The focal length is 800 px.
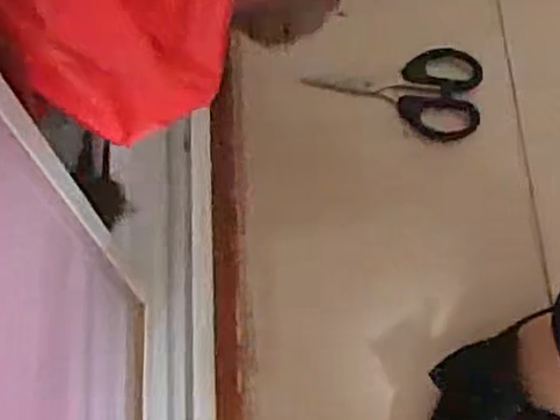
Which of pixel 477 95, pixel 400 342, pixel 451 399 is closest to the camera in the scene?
pixel 451 399

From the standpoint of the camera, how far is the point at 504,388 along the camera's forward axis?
1.370 feet

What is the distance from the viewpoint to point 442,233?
50.3cm

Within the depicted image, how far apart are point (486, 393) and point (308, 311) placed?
0.12m

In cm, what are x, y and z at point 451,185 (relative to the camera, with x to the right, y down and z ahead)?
(11.1, -1.6, 51.4)

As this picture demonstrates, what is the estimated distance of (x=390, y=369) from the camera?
1.514 feet

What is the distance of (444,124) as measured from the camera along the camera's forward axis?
52.6 centimetres

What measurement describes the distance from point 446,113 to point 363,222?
94 millimetres

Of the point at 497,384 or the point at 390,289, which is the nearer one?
the point at 497,384

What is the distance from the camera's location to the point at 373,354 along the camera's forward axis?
466 mm

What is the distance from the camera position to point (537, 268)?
1.599 ft

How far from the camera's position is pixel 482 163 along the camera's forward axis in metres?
0.52

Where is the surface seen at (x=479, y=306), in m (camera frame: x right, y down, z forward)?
(0.121, 0.059, 0.480)

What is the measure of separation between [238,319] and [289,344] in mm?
35

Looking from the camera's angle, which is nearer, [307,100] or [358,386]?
[358,386]

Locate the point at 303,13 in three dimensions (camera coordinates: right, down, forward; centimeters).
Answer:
(1.2, -9.9, 40.6)

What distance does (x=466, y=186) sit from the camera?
51.3 cm

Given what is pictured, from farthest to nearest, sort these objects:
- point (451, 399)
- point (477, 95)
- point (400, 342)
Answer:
point (477, 95)
point (400, 342)
point (451, 399)

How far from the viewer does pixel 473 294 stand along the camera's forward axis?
0.48 meters

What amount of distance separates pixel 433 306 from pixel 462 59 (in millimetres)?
174

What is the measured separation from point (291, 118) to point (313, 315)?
0.436 ft

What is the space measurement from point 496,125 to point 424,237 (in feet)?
0.30

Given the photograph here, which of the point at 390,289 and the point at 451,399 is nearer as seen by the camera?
the point at 451,399
